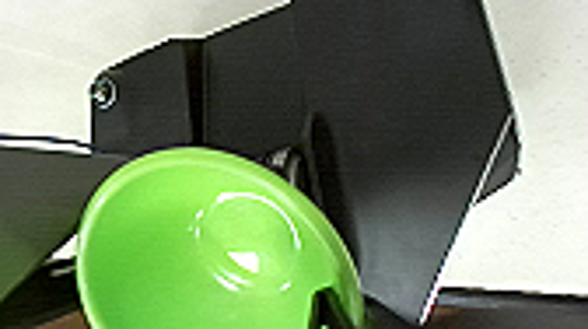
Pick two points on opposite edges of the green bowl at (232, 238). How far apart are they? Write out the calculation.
True span ≈ 11.7 cm
Endpoints: (78, 238), (341, 238)
Apparent span = 341 − 78 = 263 px
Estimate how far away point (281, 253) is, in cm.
15.8
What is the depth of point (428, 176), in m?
0.36
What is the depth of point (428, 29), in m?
0.38
